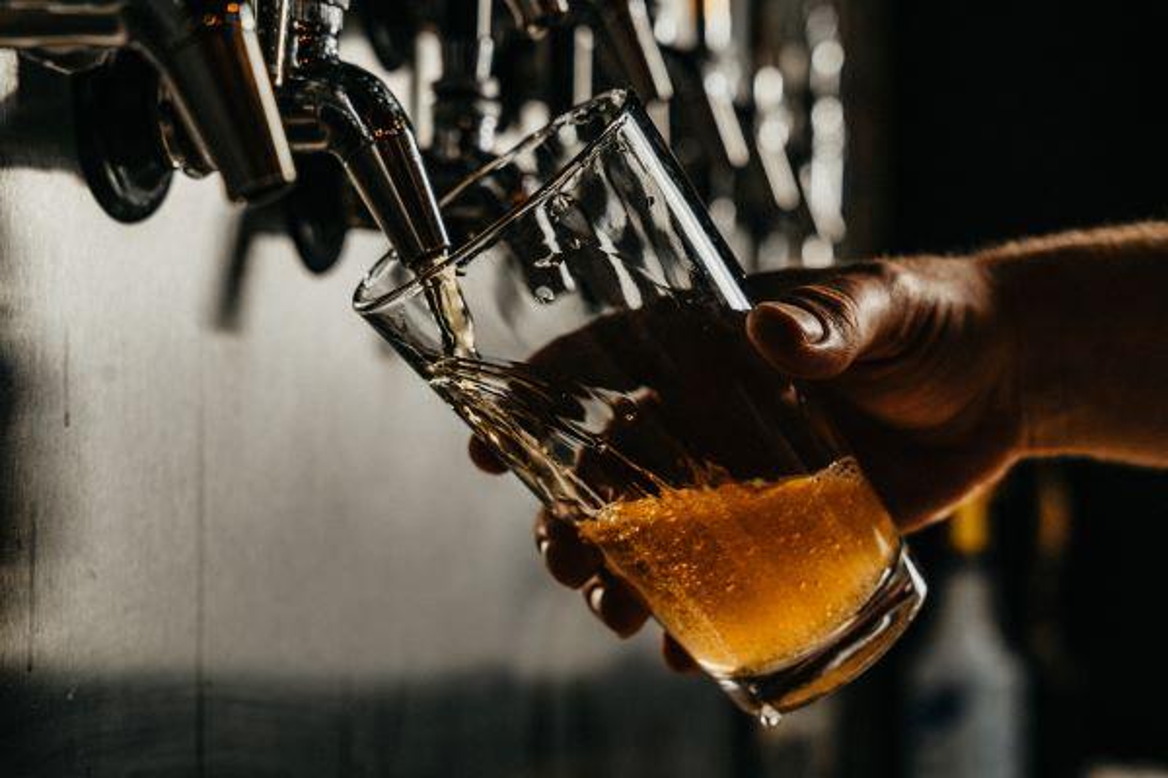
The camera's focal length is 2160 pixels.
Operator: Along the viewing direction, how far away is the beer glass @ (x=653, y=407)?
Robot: 50.8 cm
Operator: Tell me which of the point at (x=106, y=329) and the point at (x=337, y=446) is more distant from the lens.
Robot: The point at (x=337, y=446)
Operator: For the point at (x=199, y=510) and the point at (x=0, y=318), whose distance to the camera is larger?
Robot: The point at (x=199, y=510)
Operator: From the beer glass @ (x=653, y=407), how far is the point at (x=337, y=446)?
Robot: 18.6 cm
